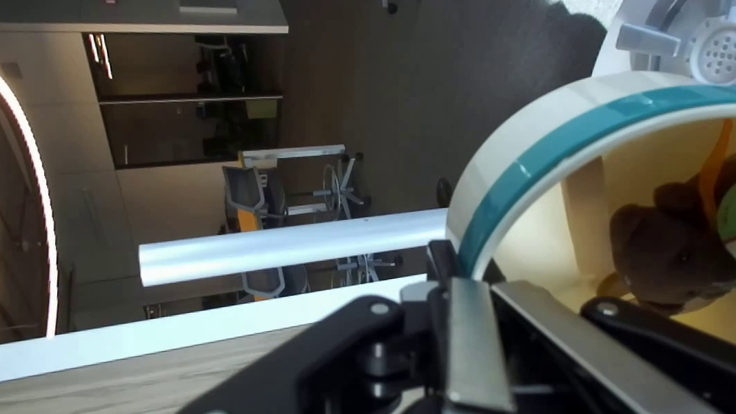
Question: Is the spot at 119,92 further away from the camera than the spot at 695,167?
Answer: yes

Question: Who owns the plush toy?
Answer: Can't tell from the photo.

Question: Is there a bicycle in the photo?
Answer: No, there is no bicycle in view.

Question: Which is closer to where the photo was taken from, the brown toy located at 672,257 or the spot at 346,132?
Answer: The brown toy located at 672,257, by the look of it.

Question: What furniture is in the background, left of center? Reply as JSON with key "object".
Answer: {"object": "office chairs"}

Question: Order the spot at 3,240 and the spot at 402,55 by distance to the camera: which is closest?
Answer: The spot at 402,55, it seems.

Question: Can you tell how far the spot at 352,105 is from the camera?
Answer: 4.87 m.

